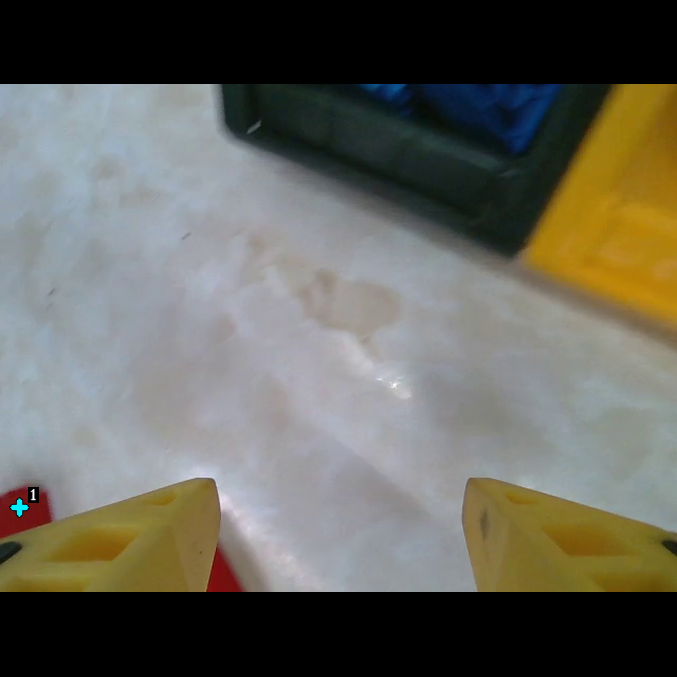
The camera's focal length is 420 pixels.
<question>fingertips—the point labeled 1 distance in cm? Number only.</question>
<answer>17.5</answer>
